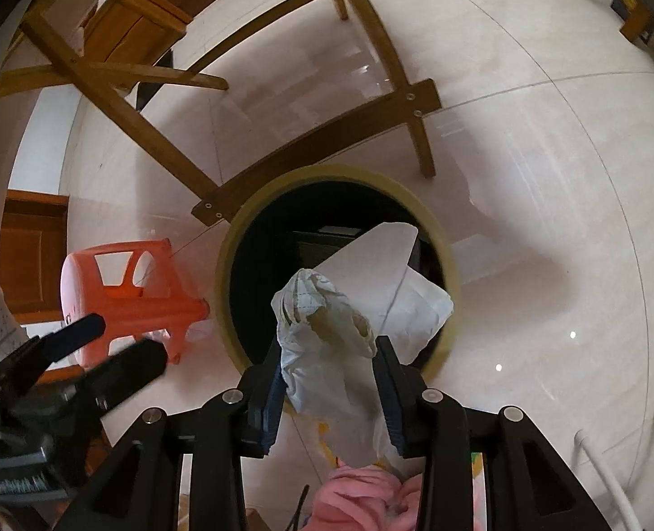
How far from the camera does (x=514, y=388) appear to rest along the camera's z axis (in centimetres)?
38.0

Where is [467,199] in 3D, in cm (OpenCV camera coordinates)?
(24.3, -11.7, 42.8)

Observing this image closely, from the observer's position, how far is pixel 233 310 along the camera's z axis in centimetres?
30.9

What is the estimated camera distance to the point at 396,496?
1.191 ft

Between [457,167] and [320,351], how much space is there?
1.490ft

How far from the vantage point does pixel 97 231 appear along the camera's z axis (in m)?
0.931

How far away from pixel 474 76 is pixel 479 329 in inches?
19.92

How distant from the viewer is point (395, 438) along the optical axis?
0.222 feet

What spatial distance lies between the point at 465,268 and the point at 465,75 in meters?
0.407

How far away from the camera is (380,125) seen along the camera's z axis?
0.349 meters

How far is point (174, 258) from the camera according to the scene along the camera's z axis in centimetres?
69.4

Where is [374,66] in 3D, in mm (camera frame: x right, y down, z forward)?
(105, -453, 505)

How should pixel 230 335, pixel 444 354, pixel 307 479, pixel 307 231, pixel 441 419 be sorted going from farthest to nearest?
pixel 307 479 > pixel 307 231 > pixel 230 335 > pixel 444 354 > pixel 441 419

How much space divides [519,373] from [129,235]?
1.163 m

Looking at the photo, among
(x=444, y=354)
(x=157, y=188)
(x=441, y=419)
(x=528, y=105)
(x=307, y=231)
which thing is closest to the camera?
(x=441, y=419)

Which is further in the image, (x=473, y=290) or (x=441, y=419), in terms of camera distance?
(x=473, y=290)

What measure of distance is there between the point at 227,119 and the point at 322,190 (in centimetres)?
55.9

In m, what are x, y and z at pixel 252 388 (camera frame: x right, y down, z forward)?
(-0.024, 0.039, 0.081)

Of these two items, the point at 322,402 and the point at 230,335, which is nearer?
the point at 322,402

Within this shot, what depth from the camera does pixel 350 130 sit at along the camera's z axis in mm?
351

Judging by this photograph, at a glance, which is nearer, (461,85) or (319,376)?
(319,376)

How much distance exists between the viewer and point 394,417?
0.072 metres

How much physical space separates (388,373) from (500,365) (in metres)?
0.440
